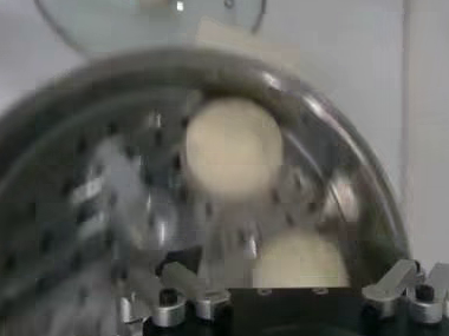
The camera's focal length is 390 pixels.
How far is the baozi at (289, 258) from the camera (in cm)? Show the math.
True size ≈ 6.4 cm
Endpoints: (259, 258), (343, 258)
Size in the image = 343 − 259 = 84 px
Depth = focal length × true size / size in the image = 390 × 6.4 / 84 = 29.7 cm
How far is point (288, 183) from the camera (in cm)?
32.3
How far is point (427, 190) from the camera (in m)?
0.523
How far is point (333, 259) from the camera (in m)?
0.297
